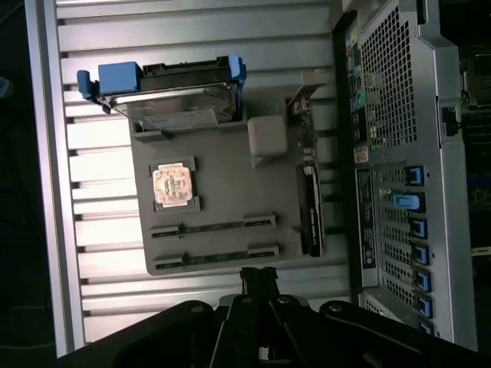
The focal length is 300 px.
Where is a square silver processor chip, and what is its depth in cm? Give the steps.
Location: (173, 187)
Edges: (170, 164), (175, 206)
Span in pixels = √((175 − 170)² + (206 − 164)²) = 42 px
Actual span ≈ 4.8 cm
Depth = focal length × actual span ÷ span in pixels = 300 × 4.8 ÷ 42 = 34.3 cm
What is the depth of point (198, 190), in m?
0.357
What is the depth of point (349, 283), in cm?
37.0
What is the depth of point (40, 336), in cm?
120.9
